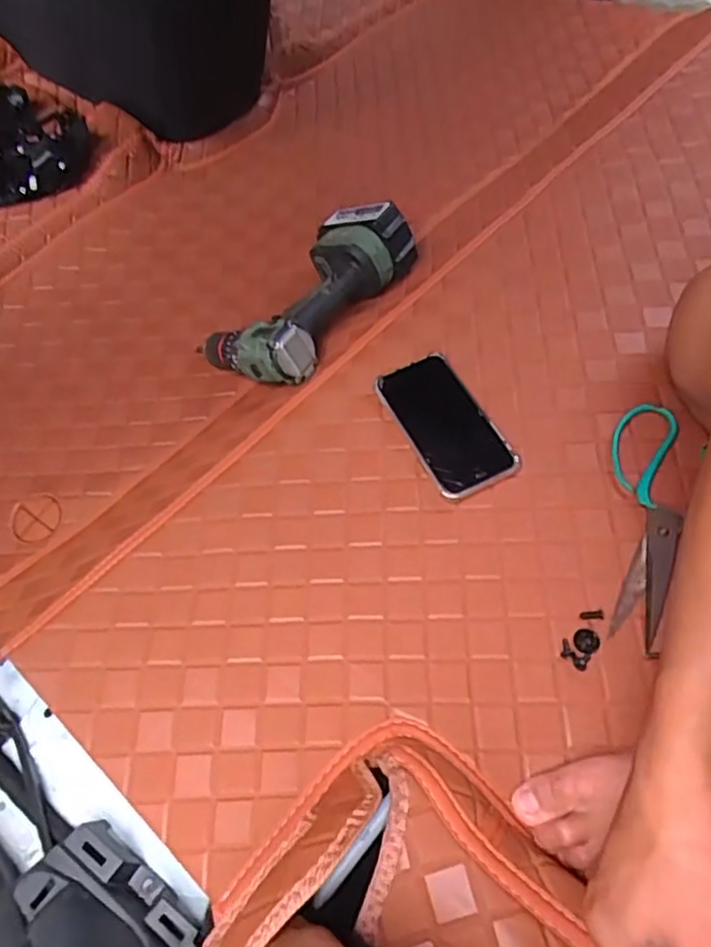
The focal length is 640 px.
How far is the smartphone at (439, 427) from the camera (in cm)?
60.1
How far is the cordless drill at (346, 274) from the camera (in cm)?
75.5
